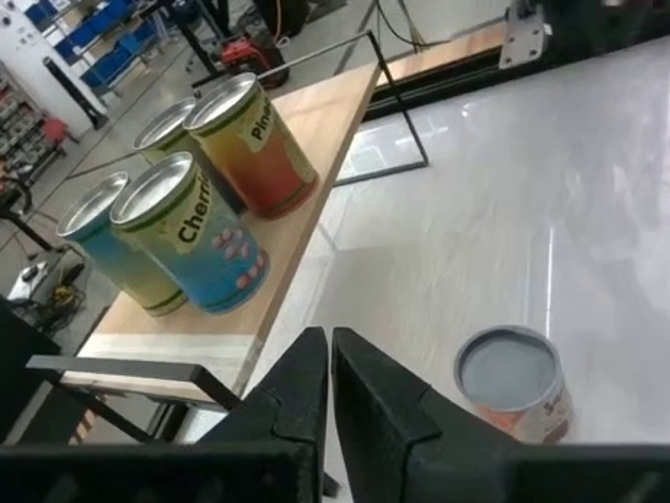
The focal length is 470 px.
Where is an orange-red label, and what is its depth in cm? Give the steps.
Location: (251, 145)
Endpoints: (233, 120), (292, 208)
Size in pixels = sqrt((292 - 233)^2 + (208 - 120)^2) = 106 px
True size ≈ 8.4 cm
Depth = focal length * true size / size in pixels = 470 * 8.4 / 106 = 37.2 cm
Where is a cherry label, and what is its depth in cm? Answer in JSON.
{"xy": [197, 238], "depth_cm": 29.9}
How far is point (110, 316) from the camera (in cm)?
42.2
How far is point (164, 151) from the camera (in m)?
0.392
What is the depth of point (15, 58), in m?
4.861
